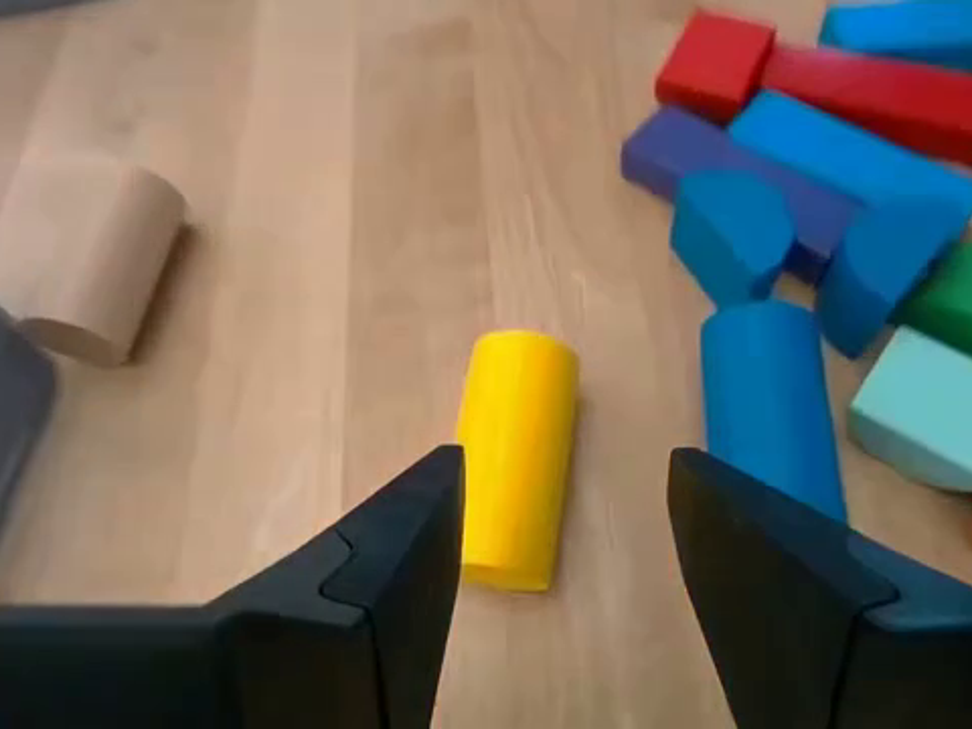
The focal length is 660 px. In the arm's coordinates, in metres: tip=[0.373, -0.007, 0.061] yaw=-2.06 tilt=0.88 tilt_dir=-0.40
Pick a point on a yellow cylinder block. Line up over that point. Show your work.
Yellow cylinder block: pixel (517, 482)
Spot straight below the gripper: (580, 578)
Error right in the picture ≈ -0.013 m
Error up in the picture ≈ 0.019 m
Picture right, in the arm's axes = (cos(yaw), sin(yaw)) = (cos(-2.06), sin(-2.06)) = (-0.470, -0.883)
Picture up, in the arm's axes = (-sin(yaw), cos(yaw)) = (0.883, -0.470)
Move = error right * picture right + error up * picture up = -0.013 * (-0.470, -0.883) + 0.019 * (0.883, -0.470) = (0.023, 0.003) m
New position = tip + move = (0.373, -0.007) + (0.023, 0.003) = (0.396, -0.004) m
Distance to move = sqrt(0.023^2 + 0.003^2) = 0.023 m
Lined up to begin with (within 0.02 m)? 0.023 >= 0.02, so no
